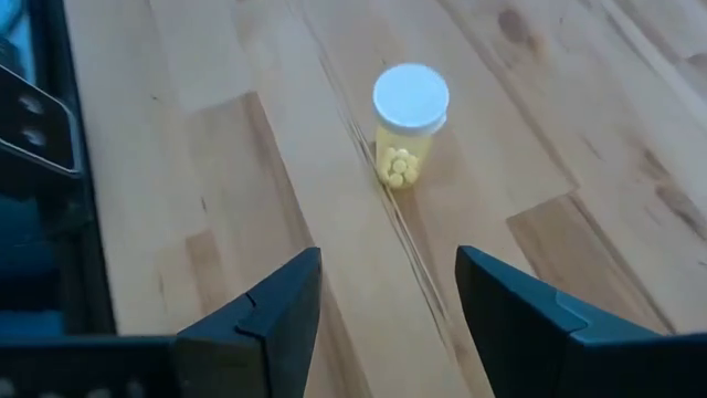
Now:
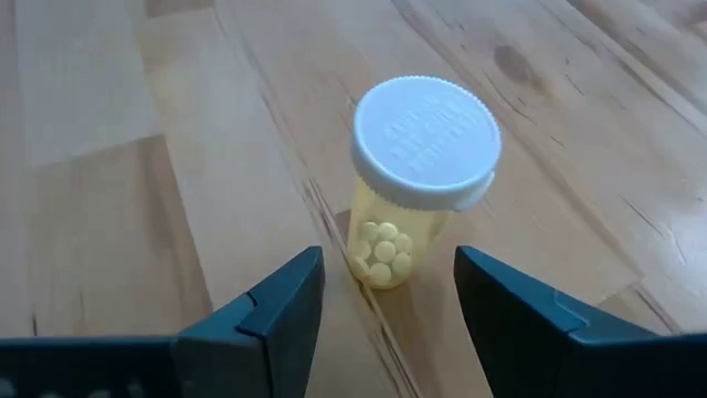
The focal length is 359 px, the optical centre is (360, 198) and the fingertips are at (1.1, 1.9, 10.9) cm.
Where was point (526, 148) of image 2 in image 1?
[510, 97]
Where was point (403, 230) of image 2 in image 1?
[412, 153]
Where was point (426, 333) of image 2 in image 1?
[423, 216]
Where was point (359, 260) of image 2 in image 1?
[384, 171]
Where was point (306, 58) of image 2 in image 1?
[350, 29]
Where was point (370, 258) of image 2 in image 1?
[390, 170]
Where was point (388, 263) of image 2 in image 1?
[401, 174]
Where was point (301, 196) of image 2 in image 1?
[346, 130]
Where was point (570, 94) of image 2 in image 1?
[557, 51]
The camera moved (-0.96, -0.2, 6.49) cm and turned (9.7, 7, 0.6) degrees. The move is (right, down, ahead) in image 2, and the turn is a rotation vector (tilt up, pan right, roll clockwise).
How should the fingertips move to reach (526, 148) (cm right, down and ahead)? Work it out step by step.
Same point in image 1: (510, 97)
Lens distortion: small
Without the rotation = (510, 97) rotated by (-9.7, -7, -0.6) degrees = (456, 162)
Shift in x = 456 - 526 = -70 px
Pixels from centre = 456 - 360 = 96 px
Depth = (focal length × move right - pixels from centre × move ahead) / shift = (359 × (-0.96) - 96 × 6.49) / (-70) = (-344.64 - 623.04) / (-70) = -967.68 / (-70) = 13.8 cm
Right of the camera = (x - centre x) × depth / focal length = (526 - 360) × 13.8 / 359 = 6.4 cm
Down from the camera = (y - centre y) × depth / focal length = (148 - 198) × 13.8 / 359 = -1.9 cm
From the fingertips = (right, down, depth) - fingertips = (6.4, -1.9, 13.8) - (1.1, 1.9, 10.9) = (5.3, -3.8, 2.9) cm
Is that point where the fingertips would close? no
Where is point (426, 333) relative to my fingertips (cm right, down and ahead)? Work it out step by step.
Same point in image 1: (423, 216)
Lens distortion: small
Without the rotation = (423, 216) rotated by (-9.7, -7, -0.6) degrees = (380, 277)
Shift in y = 277 - 333 = -56 px
Pixels from centre = 277 - 198 = 79 px
Depth = (focal length × move down - pixels from centre × move ahead) / shift = (359 × (-0.2) - 79 × 6.49) / (-56) = (-71.8 - 512.71) / (-56) = -584.51 / (-56) = 10.4 cm
Right of the camera = (x - centre x) × depth / focal length = (426 - 360) × 10.4 / 359 = 1.9 cm
Down from the camera = (y - centre y) × depth / focal length = (333 - 198) × 10.4 / 359 = 3.9 cm
From the fingertips = (right, down, depth) - fingertips = (1.9, 3.9, 10.4) - (1.1, 1.9, 10.9) = (0.8, 2.0, -0.5) cm
Is that point where the fingertips would close? maybe
